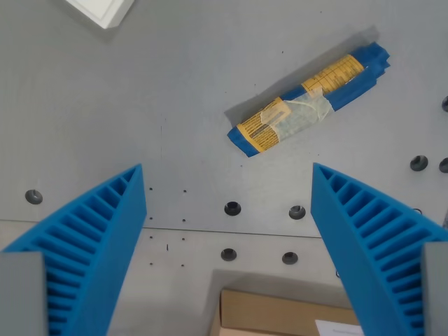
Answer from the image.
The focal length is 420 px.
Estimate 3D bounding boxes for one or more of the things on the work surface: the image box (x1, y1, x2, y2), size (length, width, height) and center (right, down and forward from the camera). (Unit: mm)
1. blue and yellow package: [227, 43, 389, 157]; [151, 35, 32]; [76, -63, 392] mm

